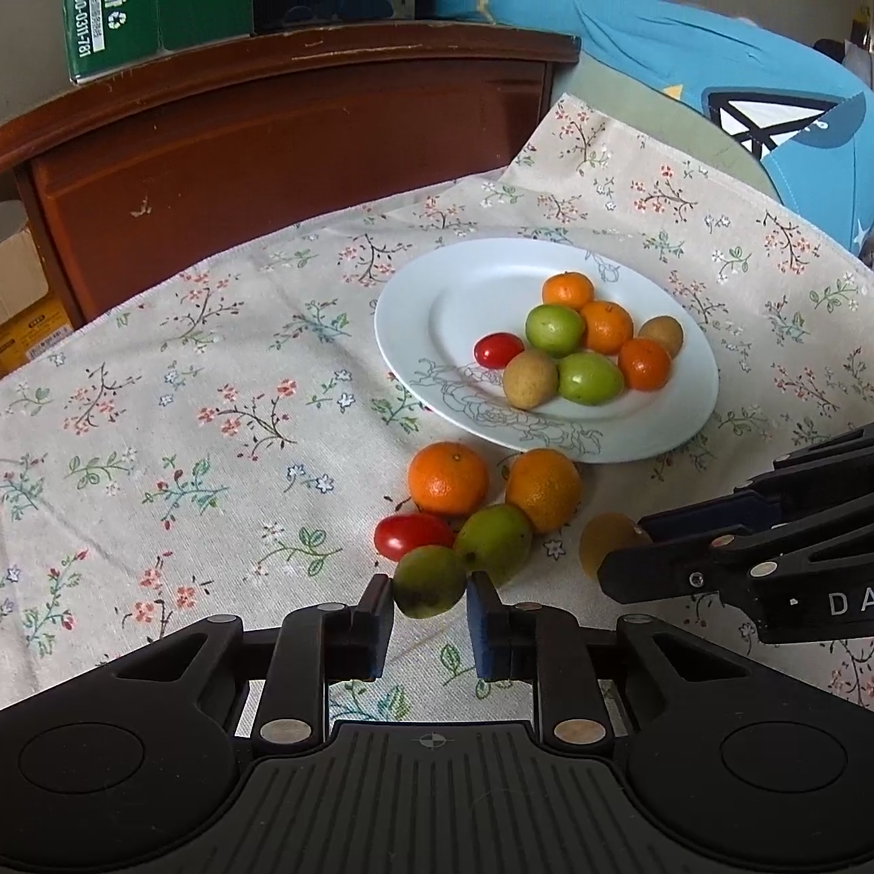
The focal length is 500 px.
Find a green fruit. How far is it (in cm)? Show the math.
Pixel: (494, 541)
Edge pixels: (463, 526), (528, 556)
Apparent size = sqrt((528 - 463)**2 + (556 - 526)**2) = 72 px
Actual size ~ 2.7 cm
Depth = focal length * actual size / apparent size = 500 * 2.7 / 72 = 18.8 cm
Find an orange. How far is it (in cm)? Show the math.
Pixel: (446, 474)
Edge pixels: (407, 478), (488, 478)
Apparent size = 488 - 407 = 81 px
Actual size ~ 3.3 cm
Depth = focal length * actual size / apparent size = 500 * 3.3 / 81 = 20.4 cm
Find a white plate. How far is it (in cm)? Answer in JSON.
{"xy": [460, 292], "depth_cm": 30.6}
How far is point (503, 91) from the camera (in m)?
0.35
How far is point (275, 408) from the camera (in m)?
0.25
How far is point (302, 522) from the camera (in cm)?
21.0
